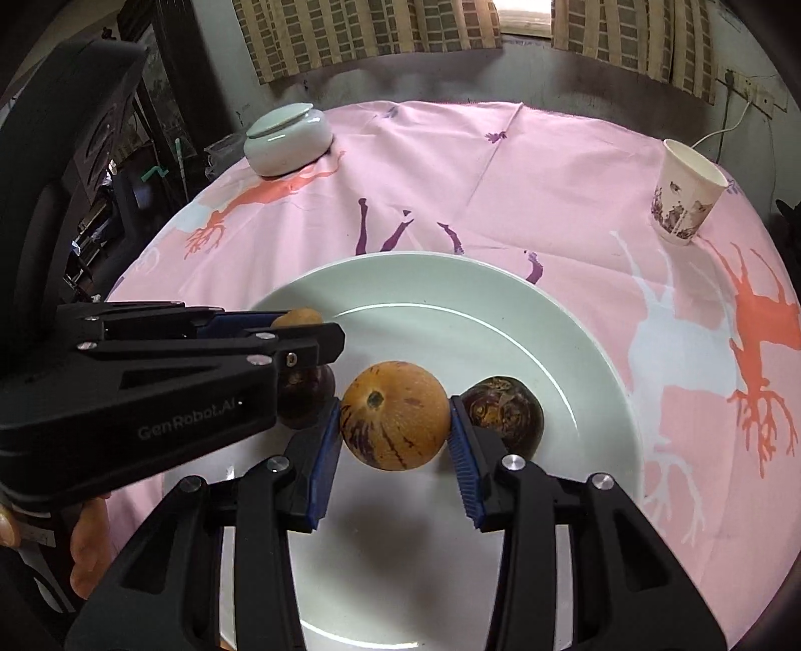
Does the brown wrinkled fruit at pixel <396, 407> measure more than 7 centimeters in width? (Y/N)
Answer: N
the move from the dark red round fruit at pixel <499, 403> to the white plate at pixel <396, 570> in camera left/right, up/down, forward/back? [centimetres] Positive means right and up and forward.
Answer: (-4.6, -8.3, -1.4)
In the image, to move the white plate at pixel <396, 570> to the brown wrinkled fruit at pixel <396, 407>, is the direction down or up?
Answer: up
